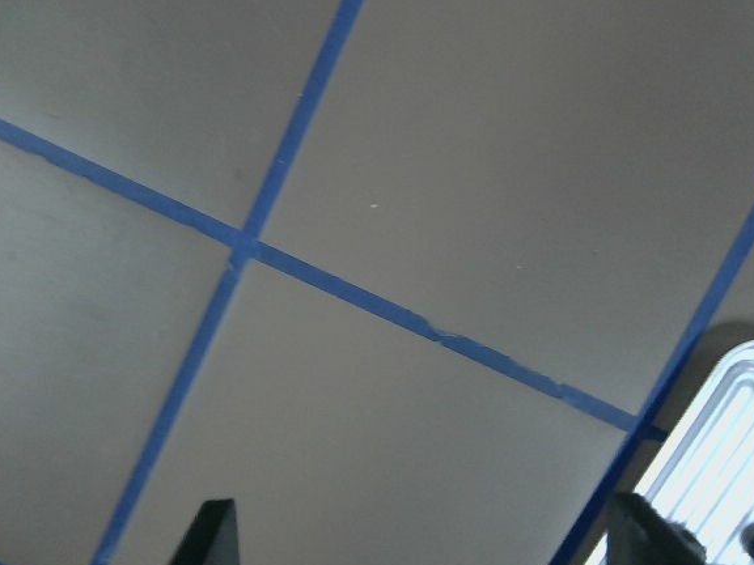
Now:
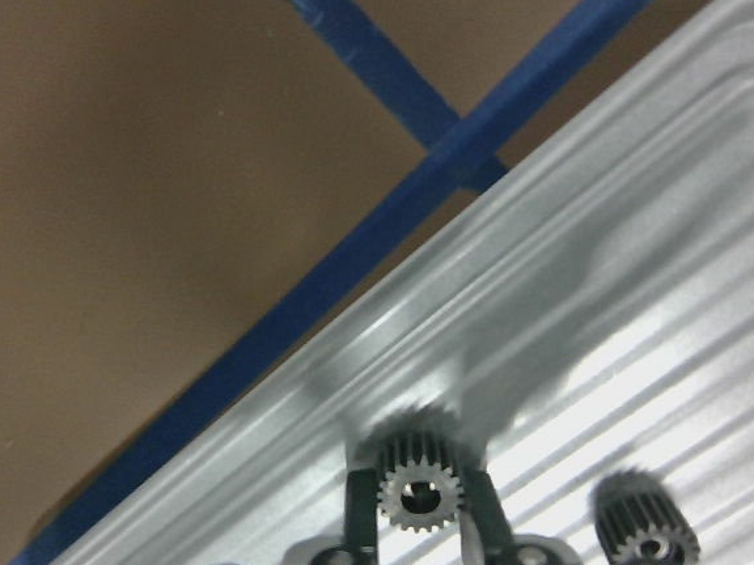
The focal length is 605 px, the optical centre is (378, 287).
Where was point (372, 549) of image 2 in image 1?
on the gripper
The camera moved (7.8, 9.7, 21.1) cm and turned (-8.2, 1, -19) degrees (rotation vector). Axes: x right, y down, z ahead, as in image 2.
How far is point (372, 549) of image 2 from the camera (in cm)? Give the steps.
In image 1: it moves with the camera, so can't triangulate
Depth ≈ 12.1 cm
